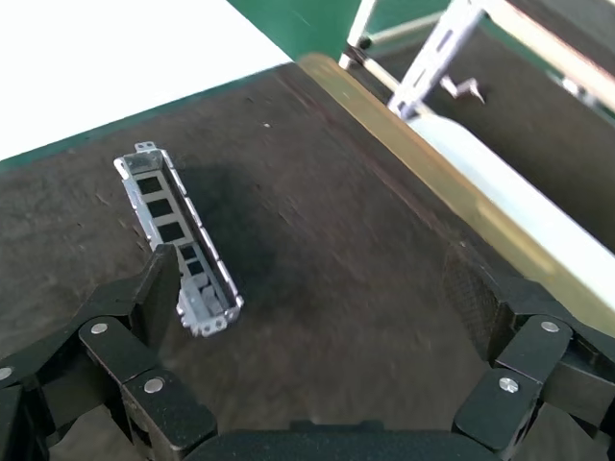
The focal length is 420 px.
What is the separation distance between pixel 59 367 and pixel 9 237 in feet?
0.601

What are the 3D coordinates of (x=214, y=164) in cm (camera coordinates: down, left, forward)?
(-4.9, 7.0, 31.1)

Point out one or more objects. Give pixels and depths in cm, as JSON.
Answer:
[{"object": "felt", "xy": [340, 212], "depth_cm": 32.0}]

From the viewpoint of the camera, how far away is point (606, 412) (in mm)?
101

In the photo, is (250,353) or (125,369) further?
(250,353)

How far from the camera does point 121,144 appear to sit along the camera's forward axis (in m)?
0.297

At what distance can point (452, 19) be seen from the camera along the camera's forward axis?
1.515ft

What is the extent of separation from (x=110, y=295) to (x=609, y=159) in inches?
68.13

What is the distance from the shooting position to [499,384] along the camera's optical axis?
0.086 metres

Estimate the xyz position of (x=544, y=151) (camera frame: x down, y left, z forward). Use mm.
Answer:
(-244, -728, 1323)

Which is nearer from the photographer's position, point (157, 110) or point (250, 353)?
point (250, 353)

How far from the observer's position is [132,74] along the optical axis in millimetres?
373

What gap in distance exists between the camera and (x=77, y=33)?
0.372 metres

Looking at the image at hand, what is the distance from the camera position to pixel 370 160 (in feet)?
1.172

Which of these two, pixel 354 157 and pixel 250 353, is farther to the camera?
pixel 354 157

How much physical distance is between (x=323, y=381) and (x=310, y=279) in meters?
0.066

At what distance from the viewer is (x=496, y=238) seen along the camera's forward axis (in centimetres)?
34.9
